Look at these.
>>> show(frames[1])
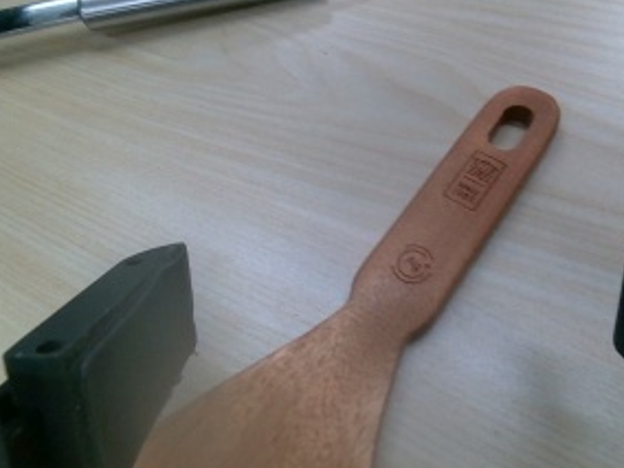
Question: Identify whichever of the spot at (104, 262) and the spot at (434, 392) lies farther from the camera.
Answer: The spot at (104, 262).

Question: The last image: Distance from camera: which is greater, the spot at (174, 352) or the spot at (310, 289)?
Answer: The spot at (310, 289).

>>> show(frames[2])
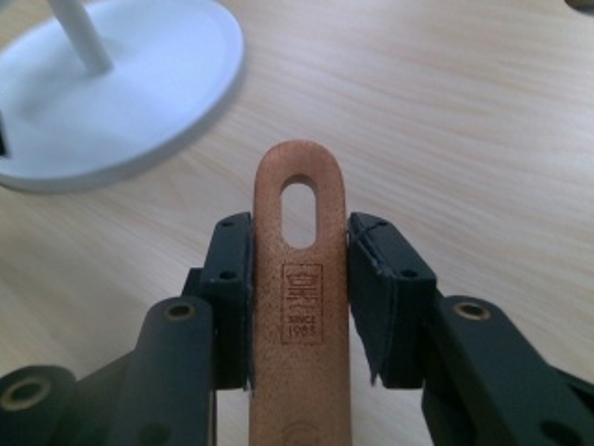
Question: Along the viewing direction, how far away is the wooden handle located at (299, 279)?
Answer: ~8.9 cm.

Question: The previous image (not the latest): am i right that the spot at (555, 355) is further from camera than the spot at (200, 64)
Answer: No.

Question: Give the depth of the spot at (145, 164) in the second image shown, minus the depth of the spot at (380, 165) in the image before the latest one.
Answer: 7.2 cm.

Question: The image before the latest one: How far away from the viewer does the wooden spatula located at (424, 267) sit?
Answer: ~12.8 cm.

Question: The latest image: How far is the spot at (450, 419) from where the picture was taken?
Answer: ~6.6 cm.

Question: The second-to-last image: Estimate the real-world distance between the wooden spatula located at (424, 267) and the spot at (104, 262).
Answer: ~10.1 cm.

